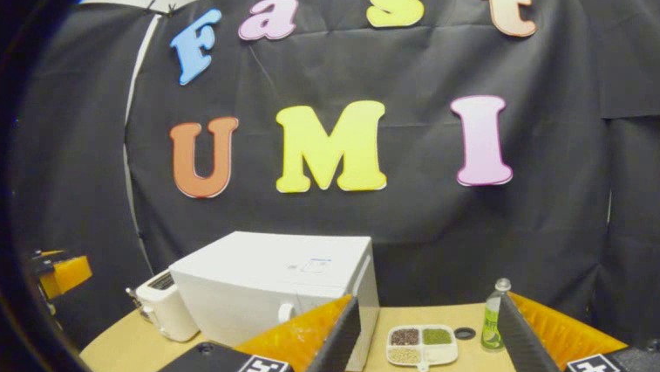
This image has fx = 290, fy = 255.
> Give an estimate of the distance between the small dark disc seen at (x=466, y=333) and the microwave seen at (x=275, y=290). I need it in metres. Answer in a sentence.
The real-world distance between the small dark disc seen at (x=466, y=333) and the microwave seen at (x=275, y=290) is approximately 0.449 metres.
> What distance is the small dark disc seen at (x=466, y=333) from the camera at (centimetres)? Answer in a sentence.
From the lens, the small dark disc seen at (x=466, y=333) is about 51.5 centimetres away.
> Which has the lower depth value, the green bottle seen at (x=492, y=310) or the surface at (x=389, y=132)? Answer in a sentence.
Looking at the green bottle seen at (x=492, y=310) and the surface at (x=389, y=132), what sits nearer the lens is the green bottle seen at (x=492, y=310).
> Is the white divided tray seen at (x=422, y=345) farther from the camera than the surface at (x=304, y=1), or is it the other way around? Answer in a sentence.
Of the white divided tray seen at (x=422, y=345) and the surface at (x=304, y=1), the more remote from the camera is the surface at (x=304, y=1).
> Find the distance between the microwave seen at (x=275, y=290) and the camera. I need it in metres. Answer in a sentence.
The z-distance from the camera to the microwave seen at (x=275, y=290) is 0.447 metres.
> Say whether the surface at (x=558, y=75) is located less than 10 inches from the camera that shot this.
no
